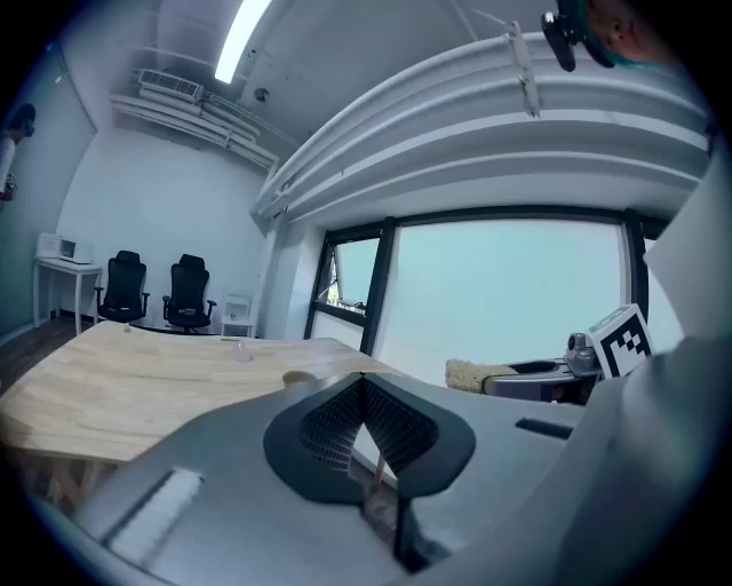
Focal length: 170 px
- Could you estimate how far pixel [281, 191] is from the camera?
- That's 1803 millimetres.
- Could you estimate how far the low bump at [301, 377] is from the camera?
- That's 488 millimetres.
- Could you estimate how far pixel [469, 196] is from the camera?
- That's 878 millimetres.
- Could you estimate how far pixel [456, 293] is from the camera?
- That's 1036 millimetres.
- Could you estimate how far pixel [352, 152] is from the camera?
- That's 991 millimetres.
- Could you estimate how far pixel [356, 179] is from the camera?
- That's 1311 millimetres.
